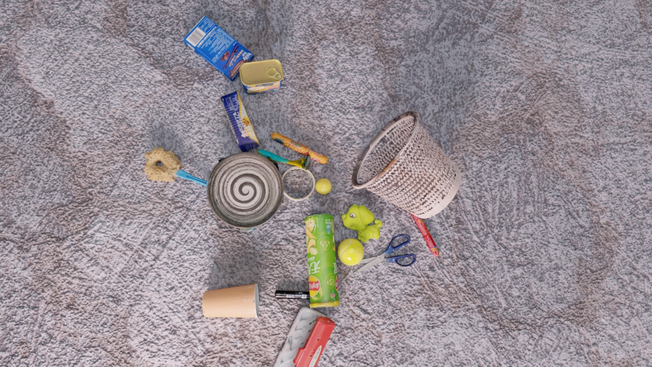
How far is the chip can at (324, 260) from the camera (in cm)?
111.0
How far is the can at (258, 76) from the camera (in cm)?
114.6
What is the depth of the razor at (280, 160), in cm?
115.6
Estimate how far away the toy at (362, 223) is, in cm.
116.5
